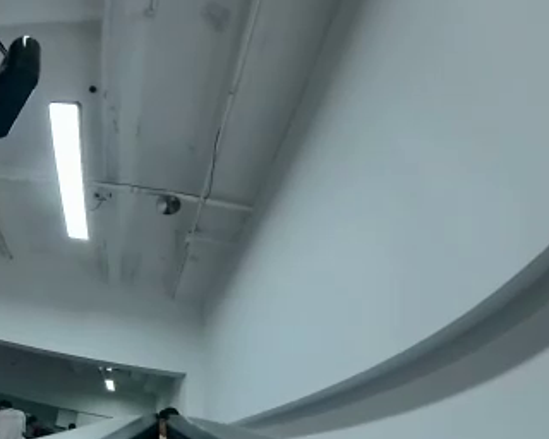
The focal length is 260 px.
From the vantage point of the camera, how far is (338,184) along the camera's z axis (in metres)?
1.35

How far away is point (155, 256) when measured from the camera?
2.79m

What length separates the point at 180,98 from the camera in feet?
6.24

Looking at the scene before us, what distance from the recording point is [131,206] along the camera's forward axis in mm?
2245

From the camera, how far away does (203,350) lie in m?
2.78

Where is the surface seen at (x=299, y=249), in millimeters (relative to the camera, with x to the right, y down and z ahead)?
(142, 165, 1541)

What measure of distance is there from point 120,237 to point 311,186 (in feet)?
6.54

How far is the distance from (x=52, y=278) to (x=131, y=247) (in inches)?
50.06

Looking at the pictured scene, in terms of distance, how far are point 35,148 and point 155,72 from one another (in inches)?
53.99

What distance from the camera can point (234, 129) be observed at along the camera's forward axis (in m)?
1.95

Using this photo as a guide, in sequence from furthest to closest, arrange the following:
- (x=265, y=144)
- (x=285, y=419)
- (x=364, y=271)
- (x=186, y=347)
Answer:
(x=186, y=347), (x=265, y=144), (x=285, y=419), (x=364, y=271)

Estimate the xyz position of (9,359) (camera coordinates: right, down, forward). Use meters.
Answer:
(-4.132, 2.107, 2.246)

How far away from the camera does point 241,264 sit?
7.636 feet

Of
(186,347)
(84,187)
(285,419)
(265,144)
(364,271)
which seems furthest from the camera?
(186,347)

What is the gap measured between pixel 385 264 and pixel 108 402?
4257 millimetres

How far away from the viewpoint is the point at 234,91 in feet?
5.35

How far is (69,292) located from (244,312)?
7.626ft

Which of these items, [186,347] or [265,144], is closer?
[265,144]

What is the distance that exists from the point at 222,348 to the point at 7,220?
2.99 metres

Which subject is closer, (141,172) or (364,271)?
(364,271)

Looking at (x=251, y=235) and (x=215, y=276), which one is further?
(x=215, y=276)

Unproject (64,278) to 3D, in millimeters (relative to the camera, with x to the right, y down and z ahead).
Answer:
(-2641, 650, 2524)

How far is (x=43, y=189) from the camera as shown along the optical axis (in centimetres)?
201.0
